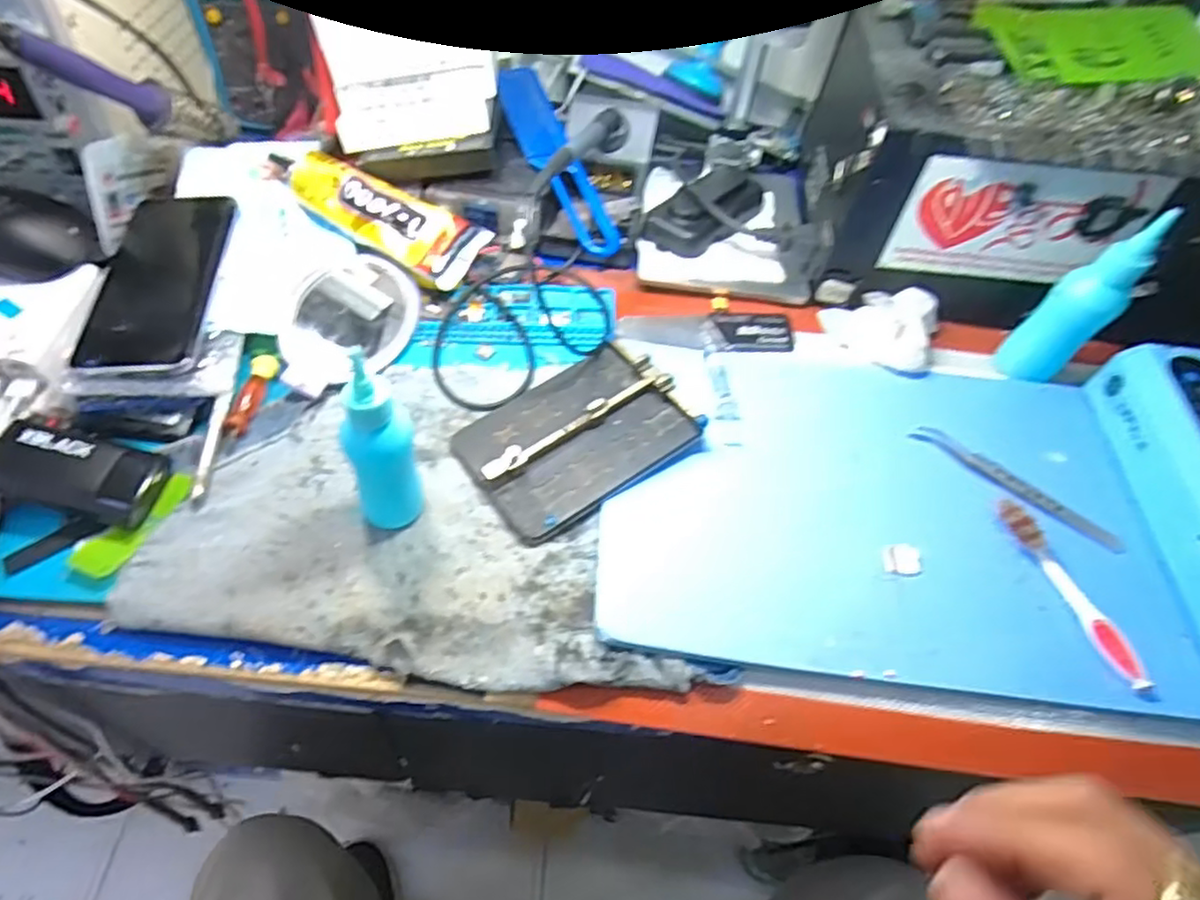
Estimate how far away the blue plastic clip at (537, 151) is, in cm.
52.2
